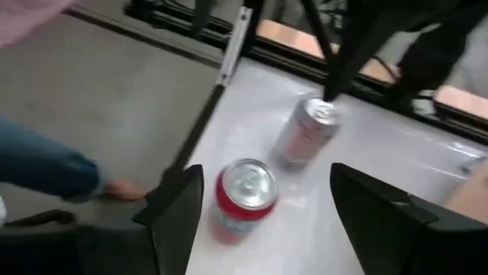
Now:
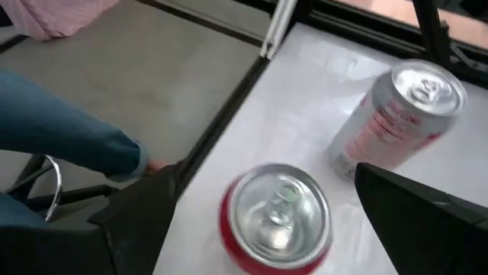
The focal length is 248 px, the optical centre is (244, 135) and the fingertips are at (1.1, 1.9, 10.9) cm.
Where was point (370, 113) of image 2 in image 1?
[295, 125]
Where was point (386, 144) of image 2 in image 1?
[305, 143]
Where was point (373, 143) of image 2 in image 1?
[299, 143]
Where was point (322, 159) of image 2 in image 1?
[269, 154]
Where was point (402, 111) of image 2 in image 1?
[311, 123]
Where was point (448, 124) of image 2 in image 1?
[336, 129]
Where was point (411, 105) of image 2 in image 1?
[315, 120]
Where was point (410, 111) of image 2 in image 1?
[315, 123]
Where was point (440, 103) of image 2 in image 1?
[331, 118]
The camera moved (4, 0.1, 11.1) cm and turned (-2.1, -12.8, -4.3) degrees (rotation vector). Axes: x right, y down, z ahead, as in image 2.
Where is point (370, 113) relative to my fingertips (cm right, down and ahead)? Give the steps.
In image 1: (295, 125)
Lens distortion: small, but the point shifts too little to triangulate reliably
Estimated depth ≈ 20.3 cm
Right of the camera = (x − centre x) × depth ÷ focal length = (370 − 244) × 20.3 ÷ 248 = 10.3 cm
Down from the camera = (y − centre y) × depth ÷ focal length = (113 − 135) × 20.3 ÷ 248 = -1.8 cm
Offset = (right, down, depth) − fingertips = (10.3, -1.8, 20.3) − (1.1, 1.9, 10.9) = (9.2, -3.7, 9.4) cm
Between the fingers? no
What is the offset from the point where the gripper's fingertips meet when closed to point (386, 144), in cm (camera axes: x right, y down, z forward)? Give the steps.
In image 1: (305, 143)
Lens distortion: small, but the point shifts too little to triangulate reliably
Estimated depth ≈ 20.3 cm
Right of the camera ≈ 11.8 cm
Down from the camera ≈ 0.8 cm
Offset = (right, down, depth) − fingertips = (11.8, 0.8, 20.3) − (1.1, 1.9, 10.9) = (10.7, -1.1, 9.4) cm
Between the fingers? no
